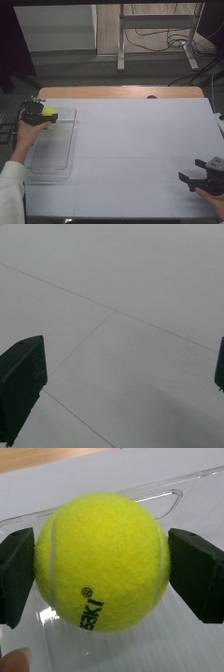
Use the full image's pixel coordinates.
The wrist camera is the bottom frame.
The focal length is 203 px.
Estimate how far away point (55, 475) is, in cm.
22.6
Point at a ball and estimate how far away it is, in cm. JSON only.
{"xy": [102, 562], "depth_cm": 8.3}
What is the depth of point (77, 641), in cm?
14.7
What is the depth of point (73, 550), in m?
0.086
